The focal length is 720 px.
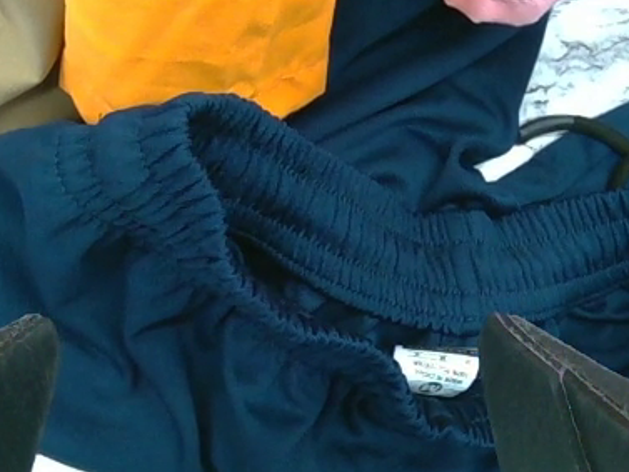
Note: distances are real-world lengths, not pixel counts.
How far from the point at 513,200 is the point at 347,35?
9.5 cm

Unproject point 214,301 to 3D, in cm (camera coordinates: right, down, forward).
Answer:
(-3.2, 2.1, 23.3)

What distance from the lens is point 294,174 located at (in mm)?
247

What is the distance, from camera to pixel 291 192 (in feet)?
0.815

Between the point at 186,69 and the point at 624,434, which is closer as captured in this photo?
the point at 624,434

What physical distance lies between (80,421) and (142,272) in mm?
64

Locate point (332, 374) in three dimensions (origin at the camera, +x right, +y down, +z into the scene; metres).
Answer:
(0.006, 0.046, 0.242)

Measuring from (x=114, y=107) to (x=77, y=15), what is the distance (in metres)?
0.030

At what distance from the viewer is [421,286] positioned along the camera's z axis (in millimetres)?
274

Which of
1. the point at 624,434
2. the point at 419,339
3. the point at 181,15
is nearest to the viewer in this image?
the point at 624,434

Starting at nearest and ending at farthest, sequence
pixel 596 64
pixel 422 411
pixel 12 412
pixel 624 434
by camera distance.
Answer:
pixel 624 434
pixel 12 412
pixel 422 411
pixel 596 64

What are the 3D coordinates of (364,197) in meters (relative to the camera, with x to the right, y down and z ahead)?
(0.018, -0.014, 0.265)

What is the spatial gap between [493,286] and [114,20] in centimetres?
17.1

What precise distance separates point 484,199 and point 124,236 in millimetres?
150

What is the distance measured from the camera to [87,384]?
0.800 ft

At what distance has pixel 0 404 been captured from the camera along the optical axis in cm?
11.9

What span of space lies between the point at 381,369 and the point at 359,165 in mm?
96

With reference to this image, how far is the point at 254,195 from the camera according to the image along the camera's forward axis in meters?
0.243

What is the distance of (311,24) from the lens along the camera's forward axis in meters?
0.220

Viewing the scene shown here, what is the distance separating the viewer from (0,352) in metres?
0.120

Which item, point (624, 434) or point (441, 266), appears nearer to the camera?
point (624, 434)

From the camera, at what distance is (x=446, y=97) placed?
0.300 meters

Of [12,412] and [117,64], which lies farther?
[117,64]
